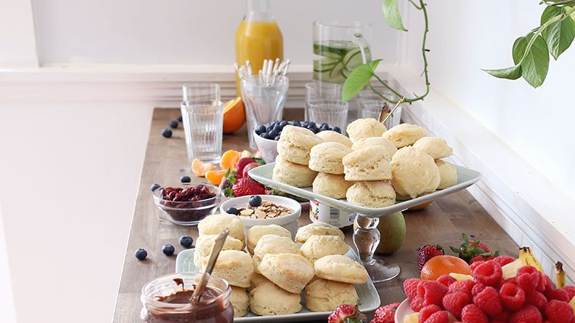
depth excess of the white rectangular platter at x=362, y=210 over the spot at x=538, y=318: 221 millimeters
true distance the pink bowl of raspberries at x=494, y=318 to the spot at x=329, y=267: 241 millimeters
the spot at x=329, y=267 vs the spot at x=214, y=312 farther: The spot at x=329, y=267
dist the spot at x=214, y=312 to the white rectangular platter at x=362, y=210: 281 millimeters
